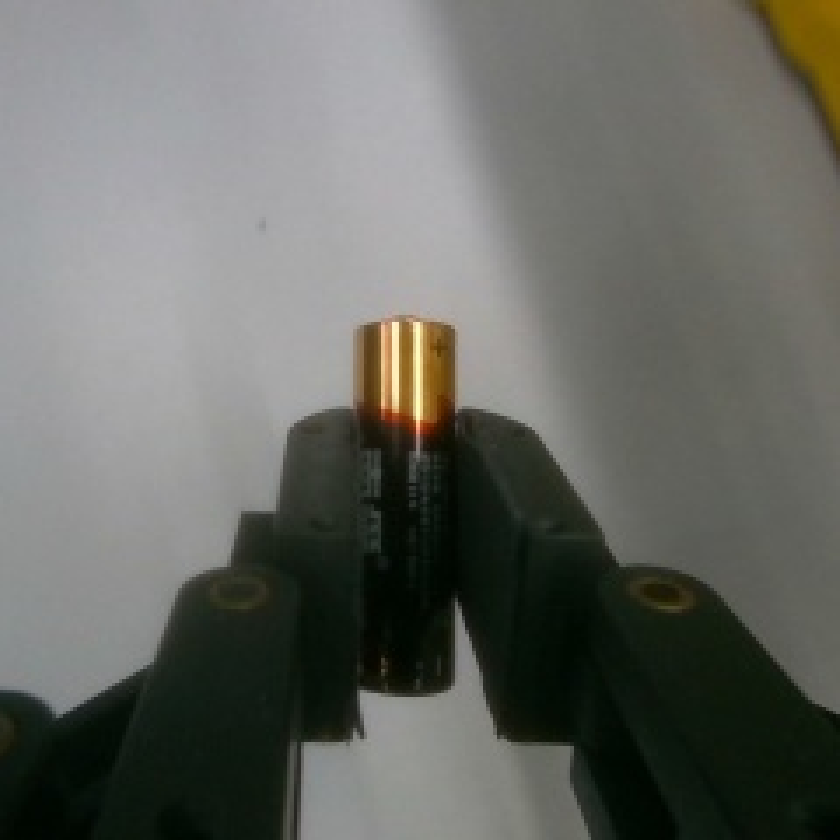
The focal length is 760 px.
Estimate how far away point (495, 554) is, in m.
0.080
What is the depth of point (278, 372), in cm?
17.5
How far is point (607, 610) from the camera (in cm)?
6.7
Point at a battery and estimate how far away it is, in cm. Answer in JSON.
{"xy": [400, 509], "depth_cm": 9.3}
